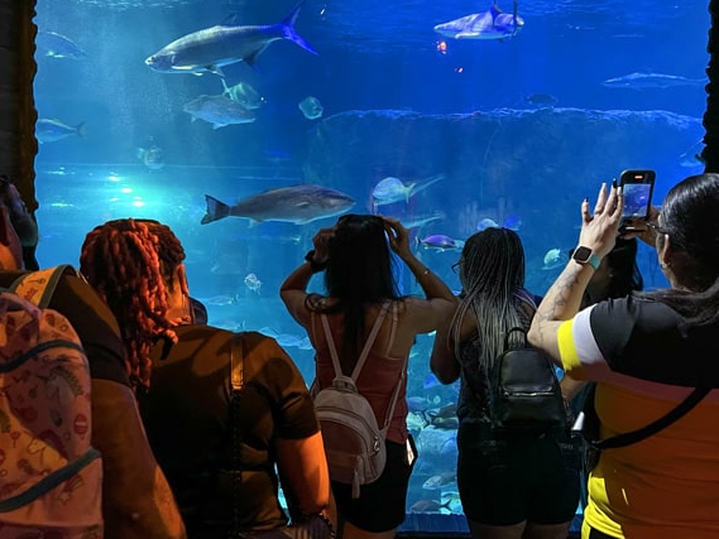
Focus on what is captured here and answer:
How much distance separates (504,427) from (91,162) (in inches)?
1718

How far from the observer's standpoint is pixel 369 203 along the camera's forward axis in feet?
39.8

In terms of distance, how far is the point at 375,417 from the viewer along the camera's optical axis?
102 inches

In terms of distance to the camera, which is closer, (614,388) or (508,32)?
(614,388)

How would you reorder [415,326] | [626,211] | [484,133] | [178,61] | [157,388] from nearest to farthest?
[157,388] → [626,211] → [415,326] → [178,61] → [484,133]

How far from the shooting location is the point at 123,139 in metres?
37.5

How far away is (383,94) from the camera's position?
30443mm

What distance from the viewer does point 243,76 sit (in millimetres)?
27644

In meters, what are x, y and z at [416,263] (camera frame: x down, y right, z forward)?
(-0.03, 0.23, 2.73)

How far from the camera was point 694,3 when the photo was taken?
2842cm

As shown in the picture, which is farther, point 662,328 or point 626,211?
point 626,211

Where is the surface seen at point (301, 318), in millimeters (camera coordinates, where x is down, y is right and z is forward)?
(199, -237, 2623)

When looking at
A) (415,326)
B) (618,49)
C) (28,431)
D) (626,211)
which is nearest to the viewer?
(28,431)

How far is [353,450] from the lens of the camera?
2.46 m

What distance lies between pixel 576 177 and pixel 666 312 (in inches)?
826

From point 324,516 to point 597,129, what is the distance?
2220cm

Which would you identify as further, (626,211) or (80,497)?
(626,211)

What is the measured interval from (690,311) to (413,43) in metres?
27.5

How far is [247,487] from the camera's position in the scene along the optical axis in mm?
1570

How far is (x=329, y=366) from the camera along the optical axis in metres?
2.60

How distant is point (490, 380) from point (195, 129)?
28391 millimetres

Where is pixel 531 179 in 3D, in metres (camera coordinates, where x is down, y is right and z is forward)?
(-2.83, 5.37, 20.95)

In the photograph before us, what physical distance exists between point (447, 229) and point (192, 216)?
11.2 metres
